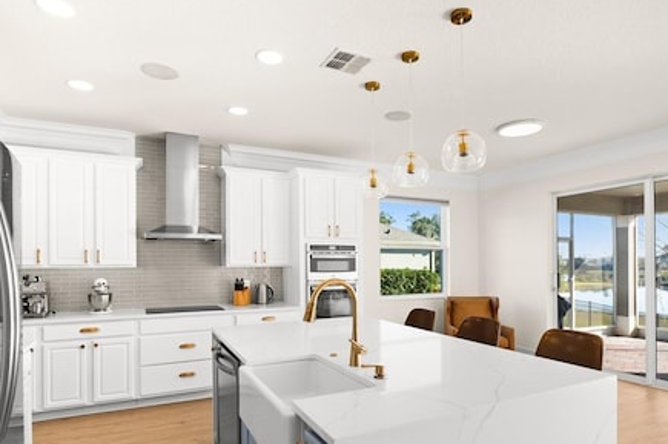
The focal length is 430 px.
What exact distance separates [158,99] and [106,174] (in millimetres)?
1101

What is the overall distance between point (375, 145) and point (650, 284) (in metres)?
3.31

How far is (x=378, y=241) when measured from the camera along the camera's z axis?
5871 millimetres

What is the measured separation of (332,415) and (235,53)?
2358 mm

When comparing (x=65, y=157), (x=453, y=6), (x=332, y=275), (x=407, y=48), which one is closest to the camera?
(x=453, y=6)

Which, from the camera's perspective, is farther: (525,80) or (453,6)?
(525,80)

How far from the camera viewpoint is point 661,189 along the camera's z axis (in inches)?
182

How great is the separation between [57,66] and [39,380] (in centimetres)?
249

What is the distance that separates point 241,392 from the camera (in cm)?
189

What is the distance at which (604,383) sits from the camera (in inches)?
62.0

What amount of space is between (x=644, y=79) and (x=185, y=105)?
3547 mm

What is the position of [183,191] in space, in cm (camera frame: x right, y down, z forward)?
(-154, -30, 454)

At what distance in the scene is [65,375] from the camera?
366cm

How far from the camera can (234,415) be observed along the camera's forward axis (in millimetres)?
2348

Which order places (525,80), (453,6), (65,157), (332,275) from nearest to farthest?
(453,6), (525,80), (65,157), (332,275)

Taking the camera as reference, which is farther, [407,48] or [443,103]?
[443,103]

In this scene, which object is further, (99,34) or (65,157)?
(65,157)

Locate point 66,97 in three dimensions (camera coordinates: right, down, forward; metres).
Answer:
(-2.11, -0.97, 3.57)

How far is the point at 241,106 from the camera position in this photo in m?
3.77

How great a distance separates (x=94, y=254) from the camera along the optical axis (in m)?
4.10

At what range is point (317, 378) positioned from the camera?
2074 mm

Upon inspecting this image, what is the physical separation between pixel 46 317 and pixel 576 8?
451 centimetres

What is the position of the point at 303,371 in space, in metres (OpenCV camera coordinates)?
(-0.15, 0.74, 2.10)
